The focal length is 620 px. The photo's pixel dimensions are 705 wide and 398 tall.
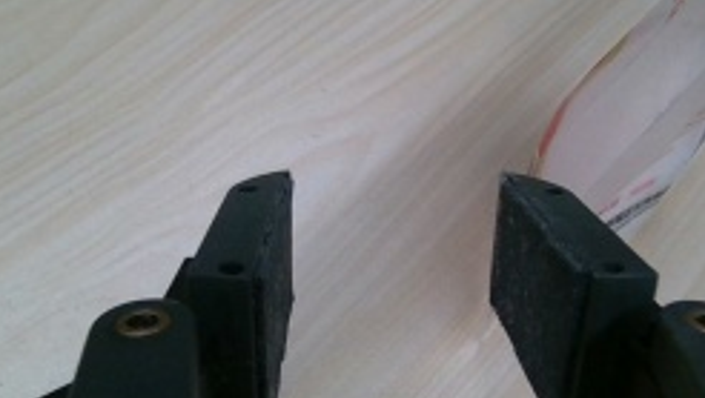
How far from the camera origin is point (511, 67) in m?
0.286

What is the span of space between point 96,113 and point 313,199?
9.3 cm

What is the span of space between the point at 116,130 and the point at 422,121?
0.123 metres

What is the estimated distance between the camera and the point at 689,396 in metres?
0.063

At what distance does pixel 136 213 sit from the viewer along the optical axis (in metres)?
0.224

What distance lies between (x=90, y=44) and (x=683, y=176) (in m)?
0.257

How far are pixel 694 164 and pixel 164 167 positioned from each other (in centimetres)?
22.1

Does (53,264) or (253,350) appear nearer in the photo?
(253,350)

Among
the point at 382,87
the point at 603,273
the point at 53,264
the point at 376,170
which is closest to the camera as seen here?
the point at 603,273

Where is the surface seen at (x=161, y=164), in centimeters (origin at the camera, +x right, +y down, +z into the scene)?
(-7.2, -1.3, 23.6)

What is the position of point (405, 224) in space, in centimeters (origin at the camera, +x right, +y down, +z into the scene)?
(2.0, 1.0, 23.4)

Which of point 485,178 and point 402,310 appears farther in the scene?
point 485,178

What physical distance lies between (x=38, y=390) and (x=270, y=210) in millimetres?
134

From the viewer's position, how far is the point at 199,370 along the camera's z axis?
7.0cm

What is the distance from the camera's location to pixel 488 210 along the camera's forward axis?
24.2 centimetres

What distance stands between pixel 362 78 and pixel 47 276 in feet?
0.481

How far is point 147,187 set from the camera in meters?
0.230

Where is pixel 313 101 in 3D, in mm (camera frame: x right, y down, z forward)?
(-16, -40, 261)

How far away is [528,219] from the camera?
9.6cm

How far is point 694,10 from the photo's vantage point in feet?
0.391

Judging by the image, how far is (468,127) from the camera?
10.38 inches

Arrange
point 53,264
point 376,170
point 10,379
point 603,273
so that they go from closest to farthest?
point 603,273
point 10,379
point 53,264
point 376,170

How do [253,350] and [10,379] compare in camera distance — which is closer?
[253,350]
